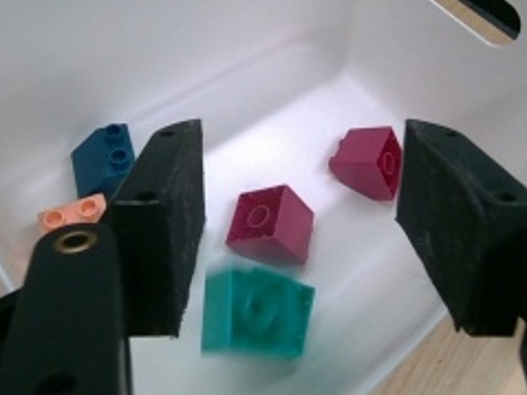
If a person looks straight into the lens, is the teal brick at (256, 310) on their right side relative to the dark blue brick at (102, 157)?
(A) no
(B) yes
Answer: (A)
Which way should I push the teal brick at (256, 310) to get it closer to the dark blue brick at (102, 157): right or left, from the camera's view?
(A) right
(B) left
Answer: (B)
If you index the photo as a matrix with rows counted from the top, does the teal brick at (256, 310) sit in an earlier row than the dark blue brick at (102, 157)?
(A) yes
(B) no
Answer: (B)
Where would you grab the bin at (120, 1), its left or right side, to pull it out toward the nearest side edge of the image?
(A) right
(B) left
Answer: (B)
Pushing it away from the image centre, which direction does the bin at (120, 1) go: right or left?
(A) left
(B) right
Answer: (A)
